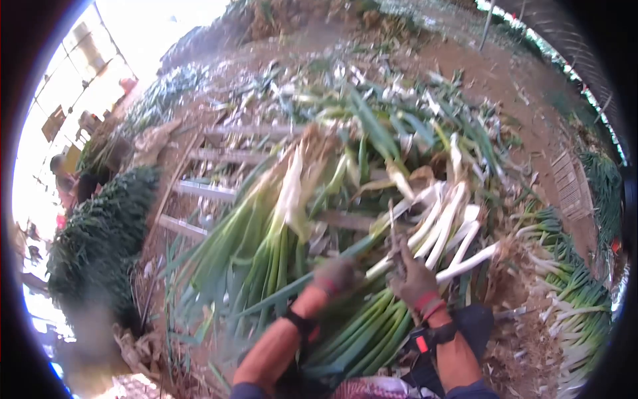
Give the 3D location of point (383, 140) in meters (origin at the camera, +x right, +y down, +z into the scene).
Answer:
(0.204, -0.255, 0.671)

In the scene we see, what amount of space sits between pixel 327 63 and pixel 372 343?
184.3cm

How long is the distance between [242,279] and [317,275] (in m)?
0.248

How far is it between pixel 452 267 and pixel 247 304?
22.84 inches

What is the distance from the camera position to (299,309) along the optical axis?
349 millimetres

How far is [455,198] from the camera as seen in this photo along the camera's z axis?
0.511 m

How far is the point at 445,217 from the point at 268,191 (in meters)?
0.542

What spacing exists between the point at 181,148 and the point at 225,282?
4.511 feet

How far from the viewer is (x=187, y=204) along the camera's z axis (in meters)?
1.111

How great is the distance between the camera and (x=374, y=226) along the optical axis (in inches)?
22.25

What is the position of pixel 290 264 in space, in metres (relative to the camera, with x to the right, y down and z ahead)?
(-0.106, 0.155, 0.583)

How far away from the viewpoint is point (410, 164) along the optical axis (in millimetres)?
692

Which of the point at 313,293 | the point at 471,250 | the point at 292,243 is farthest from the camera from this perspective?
the point at 471,250

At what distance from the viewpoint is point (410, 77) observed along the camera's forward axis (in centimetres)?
126.5

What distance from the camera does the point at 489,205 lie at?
2.510 ft

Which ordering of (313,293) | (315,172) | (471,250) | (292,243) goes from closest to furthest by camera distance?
1. (313,293)
2. (292,243)
3. (315,172)
4. (471,250)

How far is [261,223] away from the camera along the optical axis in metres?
0.580

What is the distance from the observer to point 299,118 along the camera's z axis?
1081 millimetres

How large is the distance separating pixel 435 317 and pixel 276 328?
29.4 centimetres

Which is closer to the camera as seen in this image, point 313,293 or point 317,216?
point 313,293

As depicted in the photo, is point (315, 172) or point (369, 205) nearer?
point (315, 172)

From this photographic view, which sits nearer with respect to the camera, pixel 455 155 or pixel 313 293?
pixel 313 293

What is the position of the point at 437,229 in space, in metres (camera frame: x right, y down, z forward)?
(0.310, 0.048, 0.508)
